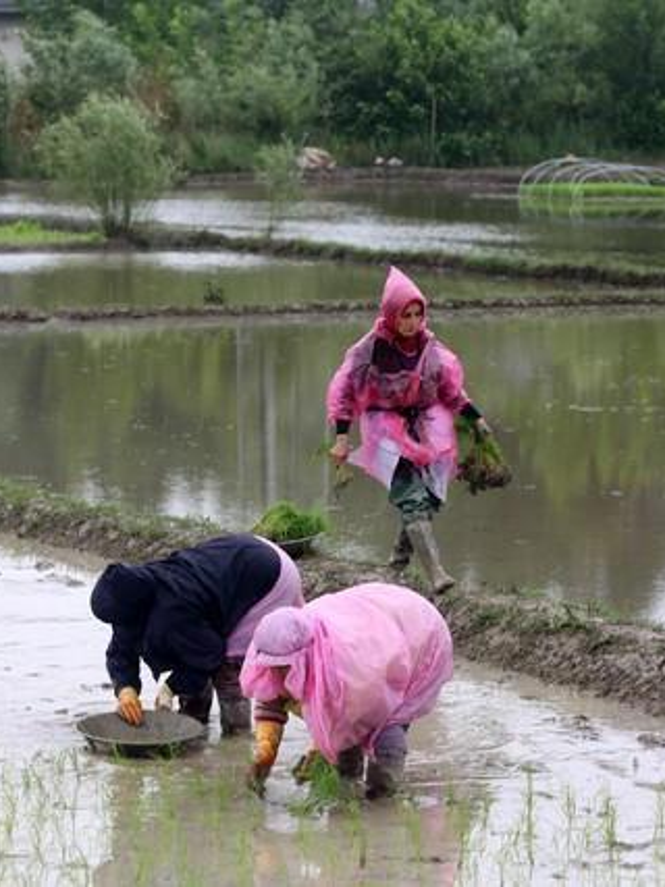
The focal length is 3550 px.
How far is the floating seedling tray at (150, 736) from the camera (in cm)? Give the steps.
Endpoints: (77, 732), (208, 732)
True span ≈ 35.6 cm
Span in the image = 208 - 77 = 131 px
Distance from the camera = focal length × true span / span in the image = 3550 × 35.6 / 131 = 964.7 cm
